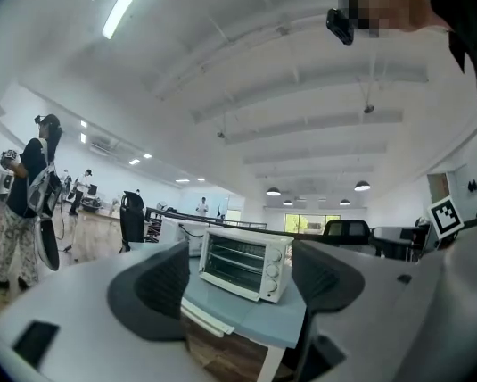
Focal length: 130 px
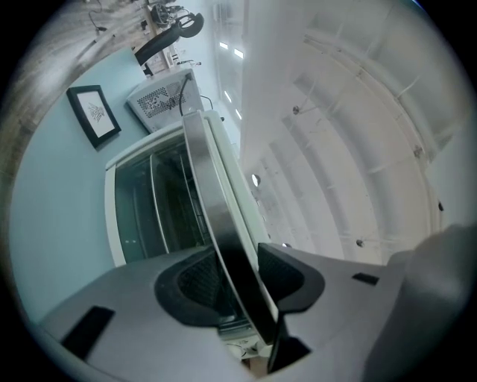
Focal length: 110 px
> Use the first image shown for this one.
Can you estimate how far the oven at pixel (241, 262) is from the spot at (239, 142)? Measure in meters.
4.13 m
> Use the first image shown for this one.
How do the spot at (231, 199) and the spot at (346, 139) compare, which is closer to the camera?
The spot at (346, 139)
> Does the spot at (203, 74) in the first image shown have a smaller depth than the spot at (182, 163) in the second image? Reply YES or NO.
NO
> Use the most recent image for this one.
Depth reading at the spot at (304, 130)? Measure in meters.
2.87 m
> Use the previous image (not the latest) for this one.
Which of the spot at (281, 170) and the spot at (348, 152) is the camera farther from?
The spot at (281, 170)
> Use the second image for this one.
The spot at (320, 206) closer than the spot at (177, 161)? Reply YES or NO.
NO
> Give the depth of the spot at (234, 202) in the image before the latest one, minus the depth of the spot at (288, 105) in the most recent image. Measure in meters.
2.70 m
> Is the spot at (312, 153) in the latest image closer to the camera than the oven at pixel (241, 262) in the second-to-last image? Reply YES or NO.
NO
